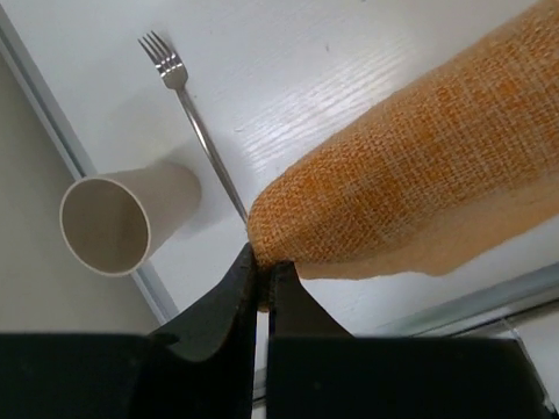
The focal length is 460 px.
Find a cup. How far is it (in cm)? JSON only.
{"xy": [117, 217], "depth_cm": 43.6}
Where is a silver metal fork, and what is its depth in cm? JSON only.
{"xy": [172, 70], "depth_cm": 45.9}
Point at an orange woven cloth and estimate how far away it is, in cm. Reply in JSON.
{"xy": [534, 124], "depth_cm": 12.3}
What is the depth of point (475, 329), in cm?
44.6
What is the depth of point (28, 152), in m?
0.526
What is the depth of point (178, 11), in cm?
44.5
